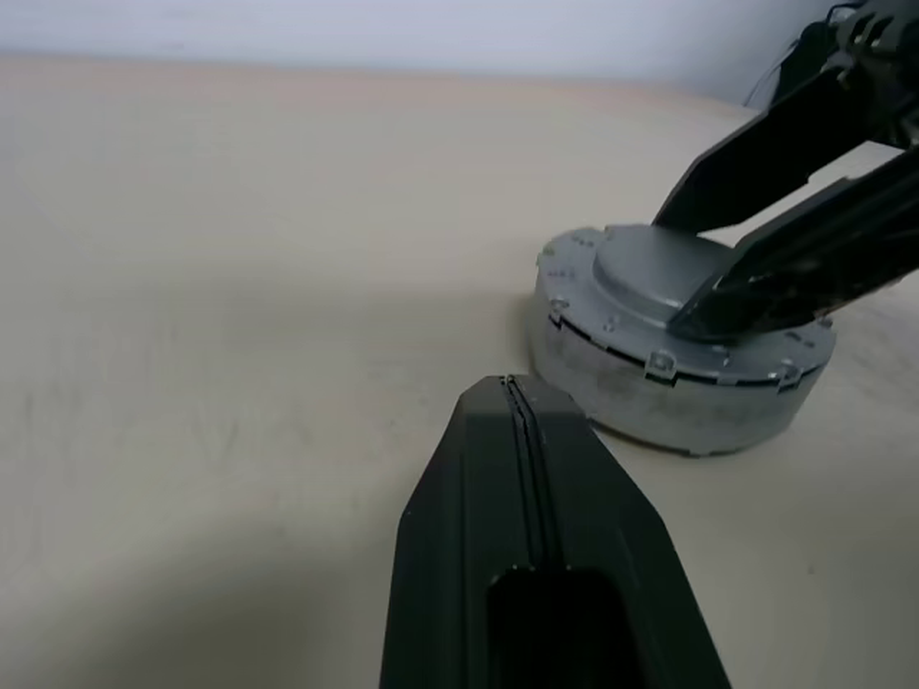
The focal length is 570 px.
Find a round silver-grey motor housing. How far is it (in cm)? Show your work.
Pixel: (610, 286)
Endpoints: (539, 259), (794, 414)
Apparent span = √((794 - 539)² + (414 - 259)²) = 298 px
True span ≈ 8.7 cm
Depth = focal length × true span / apparent span = 570 × 8.7 / 298 = 16.6 cm
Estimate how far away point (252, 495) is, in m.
0.13
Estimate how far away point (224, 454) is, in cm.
14.2
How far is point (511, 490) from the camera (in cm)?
6.5
